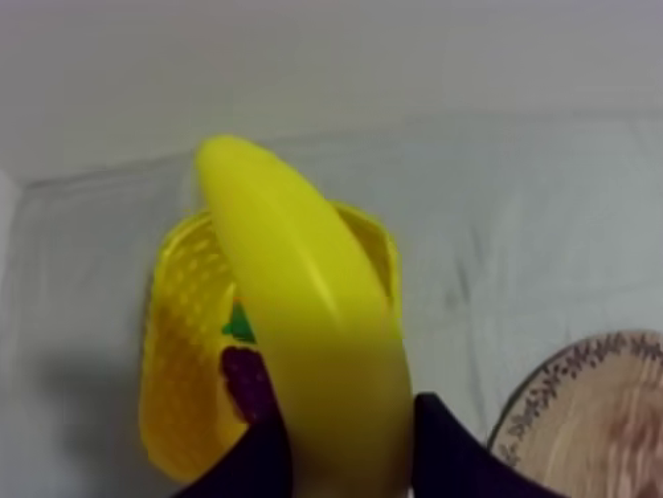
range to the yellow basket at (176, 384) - 0.372 m
